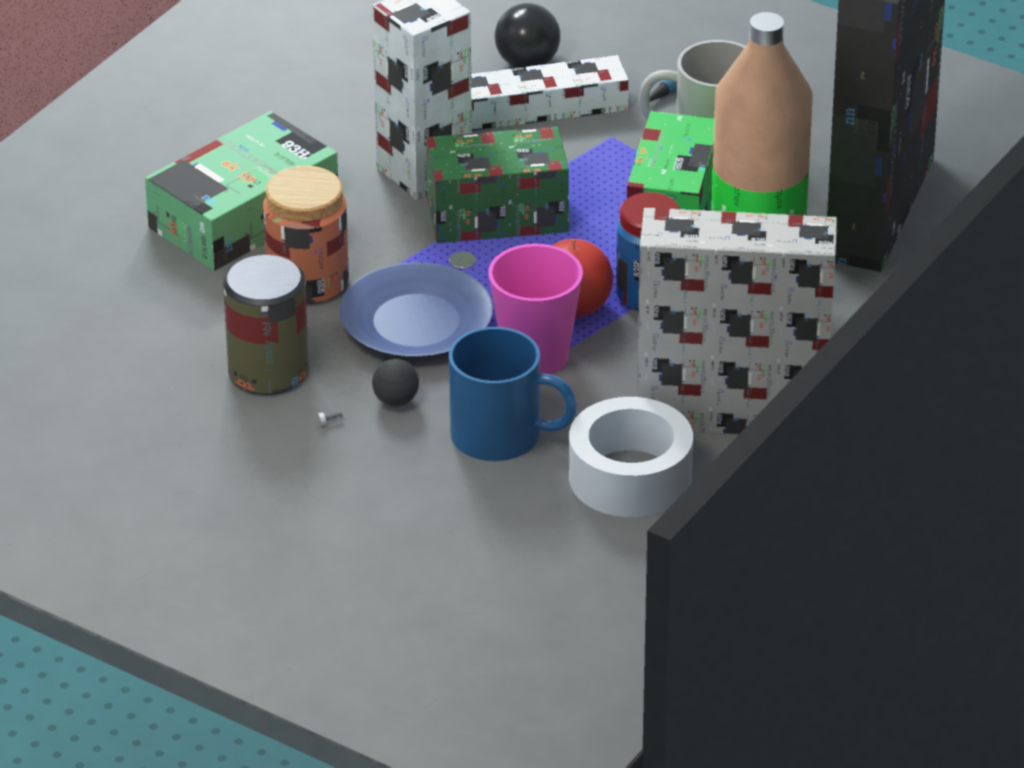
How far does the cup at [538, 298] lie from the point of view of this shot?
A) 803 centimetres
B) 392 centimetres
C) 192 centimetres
B)

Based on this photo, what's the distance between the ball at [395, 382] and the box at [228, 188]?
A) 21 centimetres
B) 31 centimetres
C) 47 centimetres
B)

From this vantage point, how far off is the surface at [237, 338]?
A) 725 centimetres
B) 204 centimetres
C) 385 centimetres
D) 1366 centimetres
C)

